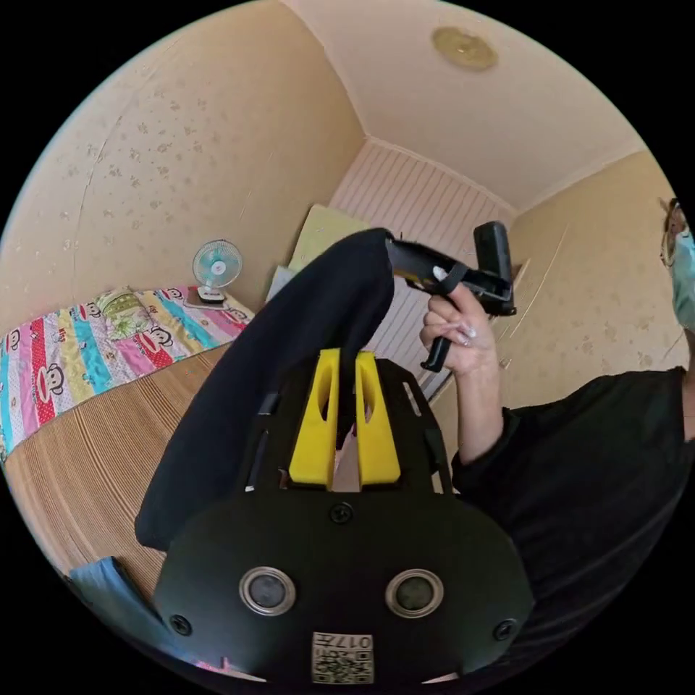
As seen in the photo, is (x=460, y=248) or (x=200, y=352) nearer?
(x=200, y=352)

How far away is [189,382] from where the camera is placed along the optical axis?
631 mm

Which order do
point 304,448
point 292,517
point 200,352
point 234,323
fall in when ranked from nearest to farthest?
1. point 292,517
2. point 304,448
3. point 200,352
4. point 234,323

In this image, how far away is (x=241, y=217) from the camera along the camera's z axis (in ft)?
3.959

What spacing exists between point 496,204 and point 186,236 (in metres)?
3.068

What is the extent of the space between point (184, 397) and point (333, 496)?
2.585 ft

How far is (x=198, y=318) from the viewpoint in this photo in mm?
956

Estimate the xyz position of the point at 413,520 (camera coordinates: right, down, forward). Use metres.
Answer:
(0.017, 0.045, 0.043)

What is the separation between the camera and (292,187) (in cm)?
143.3

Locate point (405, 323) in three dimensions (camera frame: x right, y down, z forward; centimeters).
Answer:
(62.3, -35.3, 221.8)

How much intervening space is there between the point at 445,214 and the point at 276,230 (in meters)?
1.862

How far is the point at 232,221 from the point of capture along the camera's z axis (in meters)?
1.160

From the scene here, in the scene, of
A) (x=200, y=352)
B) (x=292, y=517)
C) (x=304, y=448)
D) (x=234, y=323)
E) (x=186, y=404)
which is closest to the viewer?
(x=292, y=517)

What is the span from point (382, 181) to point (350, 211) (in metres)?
0.570

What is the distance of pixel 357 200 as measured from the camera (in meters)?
2.049

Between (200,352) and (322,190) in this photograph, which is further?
(322,190)

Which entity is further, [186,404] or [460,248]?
[460,248]

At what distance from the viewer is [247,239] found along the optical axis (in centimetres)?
141.4

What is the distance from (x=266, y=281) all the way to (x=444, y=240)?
6.678 ft

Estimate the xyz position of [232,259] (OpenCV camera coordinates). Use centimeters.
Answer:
(-73.8, -59.5, 106.9)

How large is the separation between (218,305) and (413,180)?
248.6 centimetres

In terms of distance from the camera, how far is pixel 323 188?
1.822m

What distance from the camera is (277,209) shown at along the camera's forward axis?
1.488 meters
